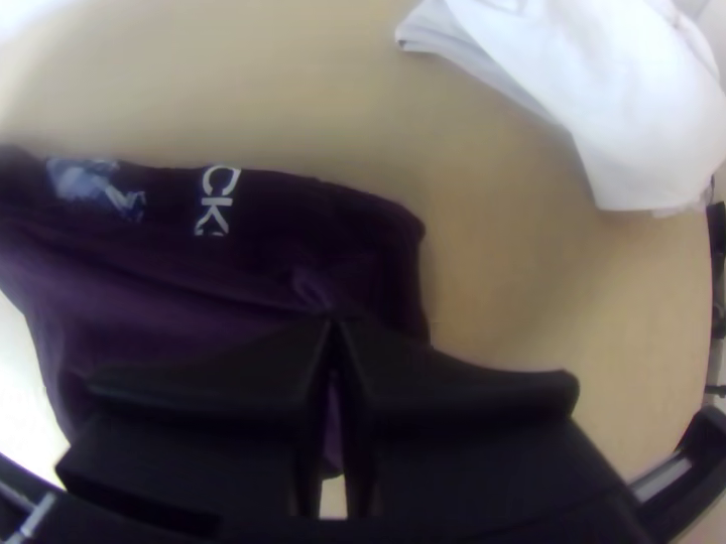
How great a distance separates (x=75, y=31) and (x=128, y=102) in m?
0.268

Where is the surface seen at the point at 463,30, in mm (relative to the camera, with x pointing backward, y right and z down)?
(-196, 76, -169)

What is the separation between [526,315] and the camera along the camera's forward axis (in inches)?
7.87

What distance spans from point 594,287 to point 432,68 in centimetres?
20.2

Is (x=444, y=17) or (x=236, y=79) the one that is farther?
(x=236, y=79)

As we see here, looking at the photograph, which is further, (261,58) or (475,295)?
(261,58)

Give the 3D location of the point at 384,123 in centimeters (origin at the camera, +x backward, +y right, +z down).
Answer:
(-22.3, 1.6, -10.2)

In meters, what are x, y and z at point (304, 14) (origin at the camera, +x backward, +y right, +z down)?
(-0.245, -0.050, -0.230)

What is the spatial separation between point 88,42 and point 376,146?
1.364 feet

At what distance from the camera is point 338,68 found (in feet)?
0.764

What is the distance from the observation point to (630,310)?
196 mm

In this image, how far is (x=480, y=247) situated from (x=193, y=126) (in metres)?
0.229

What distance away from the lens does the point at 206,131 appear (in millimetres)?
228

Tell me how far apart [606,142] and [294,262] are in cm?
21.7

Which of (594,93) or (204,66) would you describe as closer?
(594,93)

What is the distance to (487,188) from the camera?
0.214 m

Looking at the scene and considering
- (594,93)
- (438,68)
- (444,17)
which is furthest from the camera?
(438,68)

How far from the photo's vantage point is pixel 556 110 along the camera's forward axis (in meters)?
0.186

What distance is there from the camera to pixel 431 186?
21.5 centimetres

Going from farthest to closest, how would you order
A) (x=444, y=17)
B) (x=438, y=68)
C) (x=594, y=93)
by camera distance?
1. (x=438, y=68)
2. (x=444, y=17)
3. (x=594, y=93)

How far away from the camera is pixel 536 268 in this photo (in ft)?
0.670

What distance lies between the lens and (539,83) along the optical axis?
18.3 cm
